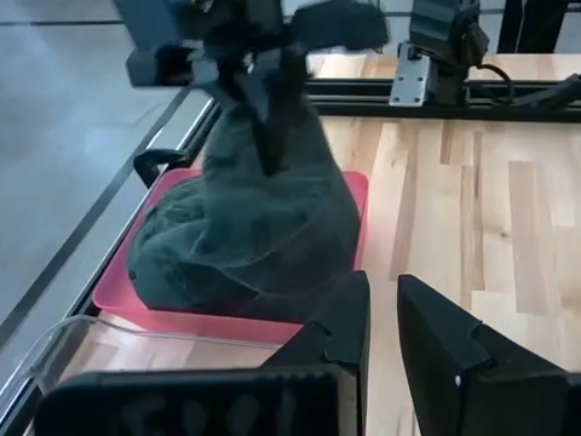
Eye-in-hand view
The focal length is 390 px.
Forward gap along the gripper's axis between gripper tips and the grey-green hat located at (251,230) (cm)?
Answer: 17.9 cm
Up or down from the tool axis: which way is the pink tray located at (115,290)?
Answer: down
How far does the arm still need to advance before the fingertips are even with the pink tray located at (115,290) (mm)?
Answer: 254 mm
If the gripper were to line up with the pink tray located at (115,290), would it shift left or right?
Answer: left
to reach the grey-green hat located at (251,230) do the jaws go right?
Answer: no
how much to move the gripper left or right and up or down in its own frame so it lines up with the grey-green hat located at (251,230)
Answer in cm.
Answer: left by 8.6 cm / down by 5.2 cm
